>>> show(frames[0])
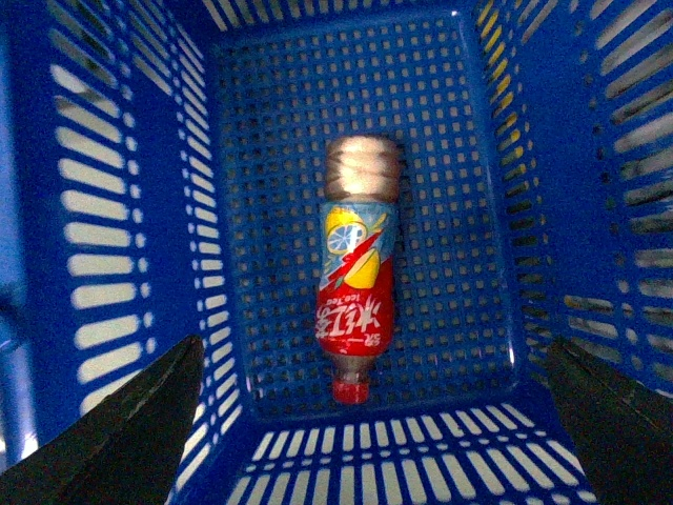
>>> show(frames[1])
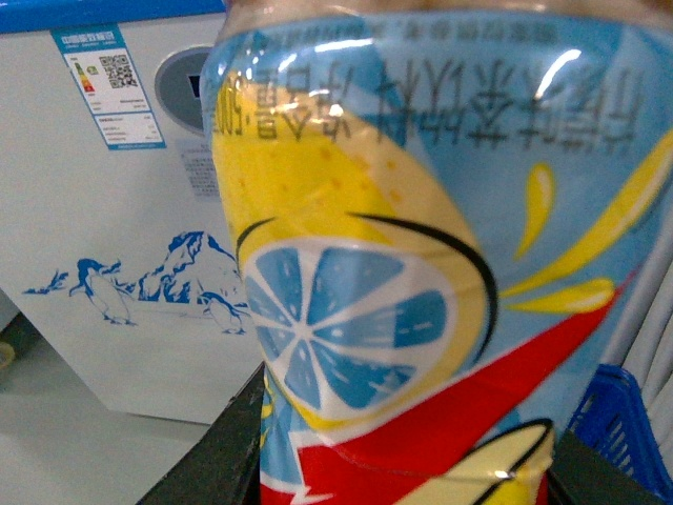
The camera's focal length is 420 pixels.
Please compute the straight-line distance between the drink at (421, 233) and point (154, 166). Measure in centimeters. roughly 39.8 centimeters
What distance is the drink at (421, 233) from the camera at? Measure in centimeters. roughly 5.9 centimeters
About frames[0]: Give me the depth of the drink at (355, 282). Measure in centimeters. roughly 32.4 centimeters
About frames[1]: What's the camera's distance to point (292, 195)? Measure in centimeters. roughly 6.1 centimeters
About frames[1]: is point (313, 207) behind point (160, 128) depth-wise no
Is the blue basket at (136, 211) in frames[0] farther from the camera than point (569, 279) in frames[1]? yes
